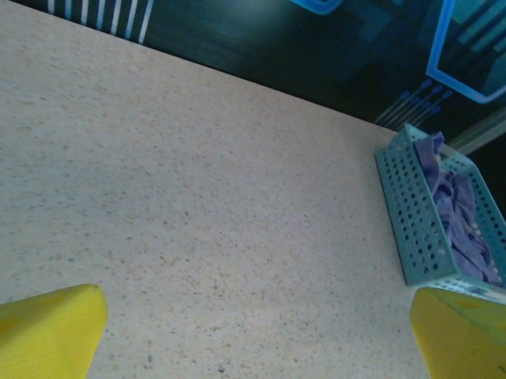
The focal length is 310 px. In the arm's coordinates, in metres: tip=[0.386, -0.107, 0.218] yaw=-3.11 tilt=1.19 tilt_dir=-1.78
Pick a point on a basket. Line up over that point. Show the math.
Basket: at (425, 254)
Spot straight below the gripper: (125, 372)
Gap right in the picture ≈ 0.363 m
Gap up in the picture ≈ 0.163 m
Picture right, in the arm's axes = (cos(yaw), sin(yaw)) = (cos(-3.11), sin(-3.11)) = (-1.000, -0.032)
Picture up, in the arm's axes = (-sin(yaw), cos(yaw)) = (0.032, -1.000)
Move = gap right × picture right + gap up × picture up = 0.363 × (-1.000, -0.032) + 0.163 × (0.032, -1.000) = (-0.358, -0.175) m
Goal = tip + move = (0.386, -0.107) + (-0.358, -0.175) = (0.028, -0.282) m
Distance to move = √((-0.358)² + (-0.175)²) = 0.398 m
Lined up already (within 0.02 m)? 0.398 ≥ 0.02, so no
